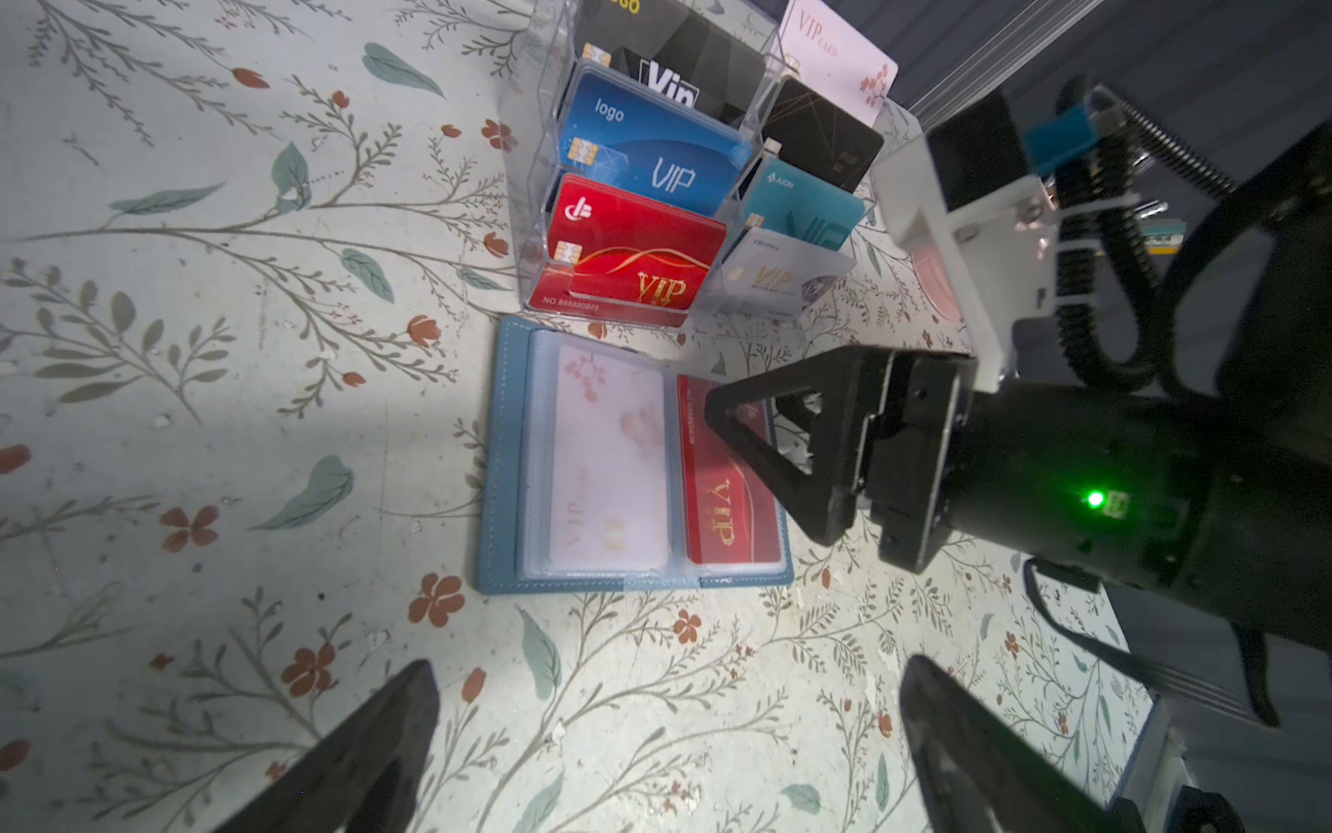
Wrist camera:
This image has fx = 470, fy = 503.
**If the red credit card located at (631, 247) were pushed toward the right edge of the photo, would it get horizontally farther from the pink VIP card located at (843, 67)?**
No.

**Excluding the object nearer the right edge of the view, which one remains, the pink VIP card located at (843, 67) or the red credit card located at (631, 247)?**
The red credit card.

